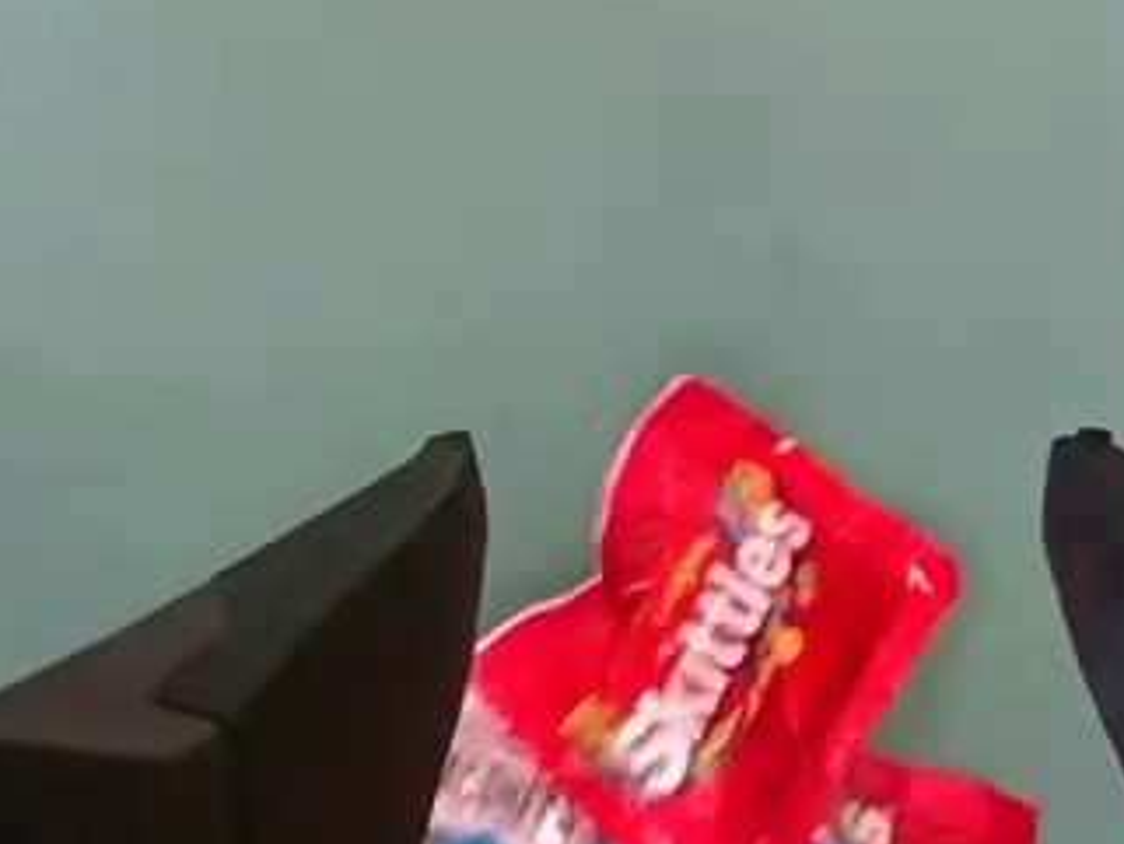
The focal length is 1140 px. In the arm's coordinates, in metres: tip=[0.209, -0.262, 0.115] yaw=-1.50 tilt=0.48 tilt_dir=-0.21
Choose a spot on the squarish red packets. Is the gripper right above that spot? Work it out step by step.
Squarish red packets: pixel (730, 639)
Where the gripper would land: (637, 450)
Gap right in the picture ≈ 0.017 m
Gap up in the picture ≈ -0.035 m
Picture right, in the arm's axes = (cos(yaw), sin(yaw)) = (cos(-1.50), sin(-1.50)) = (0.071, -0.997)
Picture up, in the arm's axes = (-sin(yaw), cos(yaw)) = (0.997, 0.071)
Move = gap right * picture right + gap up * picture up = 0.017 * (0.071, -0.997) + (-0.035) * (0.997, 0.071) = (-0.034, -0.019) m
New position = tip + move = (0.209, -0.262) + (-0.034, -0.019) = (0.175, -0.281) m
Length of the move = sqrt((-0.034)^2 + (-0.019)^2) = 0.039 m
Lined up (within 0.02 m)? 0.039 >= 0.02, so no
